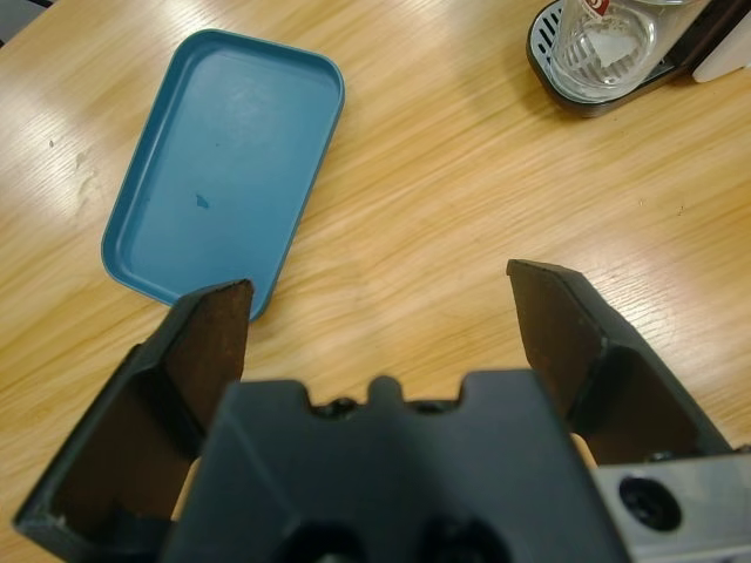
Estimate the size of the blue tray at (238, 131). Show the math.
True size: about 23.6 cm
Edge pixels: (173, 301), (271, 44)
Size in the image = sqrt((271 - 173)^2 + (301 - 44)^2) = 275 px
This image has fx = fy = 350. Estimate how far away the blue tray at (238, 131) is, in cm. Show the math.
Distance from the camera = focal length * true size / size in the image = 350 * 23.6 / 275 = 30.0 cm
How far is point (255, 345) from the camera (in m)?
0.294
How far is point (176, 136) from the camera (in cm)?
31.5
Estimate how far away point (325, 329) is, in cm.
28.4
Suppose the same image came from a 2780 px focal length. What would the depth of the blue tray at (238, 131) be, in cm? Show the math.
Distance from the camera = focal length * true size / size in the image = 2780 * 23.6 / 275 = 238.6 cm
